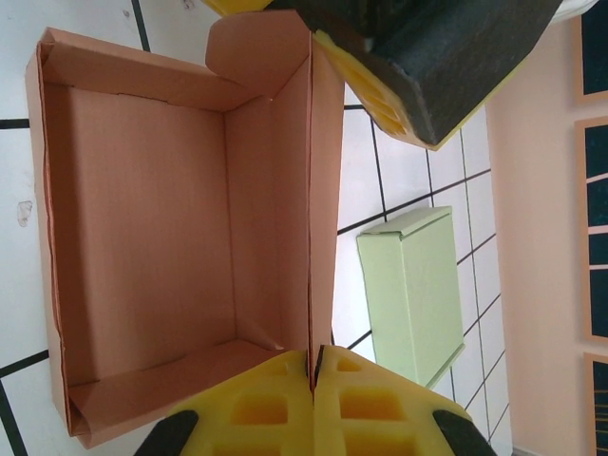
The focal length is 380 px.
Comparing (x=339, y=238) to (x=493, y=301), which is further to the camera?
(x=493, y=301)

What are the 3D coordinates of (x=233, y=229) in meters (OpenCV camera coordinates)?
(-0.042, -0.002, 0.223)

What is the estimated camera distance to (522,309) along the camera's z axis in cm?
61.7

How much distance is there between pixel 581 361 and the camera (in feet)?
1.90

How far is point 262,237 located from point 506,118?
0.51 meters

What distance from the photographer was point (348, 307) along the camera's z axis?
1.047 feet

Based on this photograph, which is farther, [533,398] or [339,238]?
[533,398]

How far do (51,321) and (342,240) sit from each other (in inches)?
8.27

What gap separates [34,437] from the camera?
163mm

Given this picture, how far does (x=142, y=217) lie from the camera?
0.19 m

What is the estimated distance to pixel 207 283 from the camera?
0.703ft

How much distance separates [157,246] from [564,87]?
572 millimetres

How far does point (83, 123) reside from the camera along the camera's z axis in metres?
0.17

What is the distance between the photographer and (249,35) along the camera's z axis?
14.3 cm

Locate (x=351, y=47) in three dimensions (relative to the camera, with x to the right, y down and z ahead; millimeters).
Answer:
(8, -30, 60)

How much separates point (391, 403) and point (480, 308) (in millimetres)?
528

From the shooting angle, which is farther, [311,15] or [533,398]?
[533,398]

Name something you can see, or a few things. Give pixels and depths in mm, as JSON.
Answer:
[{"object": "salmon paper box", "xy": [143, 238], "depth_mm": 189}]
